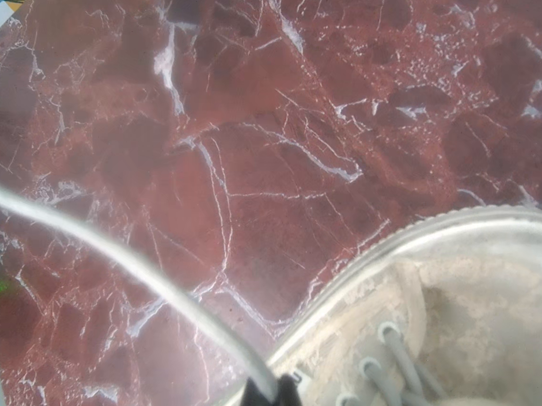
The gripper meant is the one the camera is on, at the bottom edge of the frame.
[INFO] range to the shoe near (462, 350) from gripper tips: 0.09 m
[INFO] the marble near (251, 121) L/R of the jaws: left
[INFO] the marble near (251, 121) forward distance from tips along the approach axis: 0.17 m
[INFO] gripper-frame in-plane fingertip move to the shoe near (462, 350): 0.08 m right, 0.02 m down
